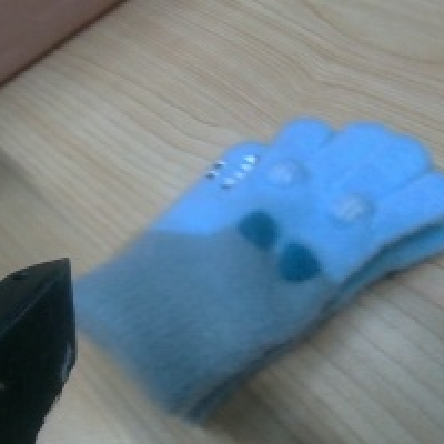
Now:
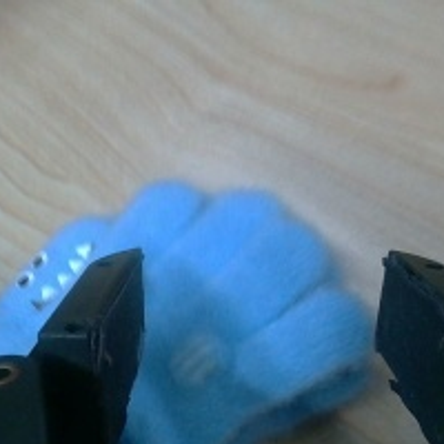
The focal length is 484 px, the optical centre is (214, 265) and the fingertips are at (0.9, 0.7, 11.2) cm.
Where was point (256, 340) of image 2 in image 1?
[385, 201]
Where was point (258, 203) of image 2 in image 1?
[375, 128]
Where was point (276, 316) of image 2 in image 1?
[398, 188]
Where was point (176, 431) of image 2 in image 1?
[340, 241]
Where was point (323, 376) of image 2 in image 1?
[437, 218]
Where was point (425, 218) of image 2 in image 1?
out of view
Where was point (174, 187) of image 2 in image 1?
[312, 123]
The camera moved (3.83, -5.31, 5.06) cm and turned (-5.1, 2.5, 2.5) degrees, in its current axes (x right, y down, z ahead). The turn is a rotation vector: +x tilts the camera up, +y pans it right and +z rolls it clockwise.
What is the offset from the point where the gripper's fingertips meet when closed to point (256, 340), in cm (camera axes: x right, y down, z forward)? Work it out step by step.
Match in image 1: (385, 201)
Lens distortion: small
With the camera's turn undone = (385, 201) rotated by (5.1, -2.5, -2.5) degrees = (360, 151)
Parallax in y = 151 − 340 = -189 px
Pixels from centre = 151 − 265 = -114 px
Depth = (focal length × move down − pixels from centre × move ahead) / parallax = (484 × (-5.31) − (-114) × 5.06) / (-189) = (-2570.04 − (-576.84)) / (-189) = -1993.2 / (-189) = 10.5 cm
Right of the camera = (x − centre x) × depth / focal length = (256 − 214) × 10.5 / 484 = 0.9 cm
Down from the camera = (y − centre y) × depth / focal length = (340 − 265) × 10.5 / 484 = 1.6 cm
From the fingertips = (right, down, depth) − fingertips = (0.9, 1.6, 10.5) − (0.9, 0.7, 11.2) = (0.0, 0.9, -0.7) cm
Between the fingers? yes
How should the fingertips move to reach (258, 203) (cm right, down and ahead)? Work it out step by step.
Match in image 1: (375, 128)
Lens distortion: small
With the camera's turn undone = (375, 128) rotated by (5.1, -2.5, -2.5) degrees = (349, 76)
Parallax in y = 76 − 203 = -127 px
Pixels from centre = 76 − 265 = -189 px
Depth = (focal length × move down − pixels from centre × move ahead) / parallax = (484 × (-5.31) − (-189) × 5.06) / (-127) = (-2570.04 − (-956.34)) / (-127) = -1613.7 / (-127) = 12.7 cm
Right of the camera = (x − centre x) × depth / focal length = (258 − 214) × 12.7 / 484 = 1.2 cm
Down from the camera = (y − centre y) × depth / focal length = (203 − 265) × 12.7 / 484 = -1.6 cm
From the fingertips = (right, down, depth) − fingertips = (1.2, -1.6, 12.7) − (0.9, 0.7, 11.2) = (0.3, -2.3, 1.5) cm
Between the fingers? no
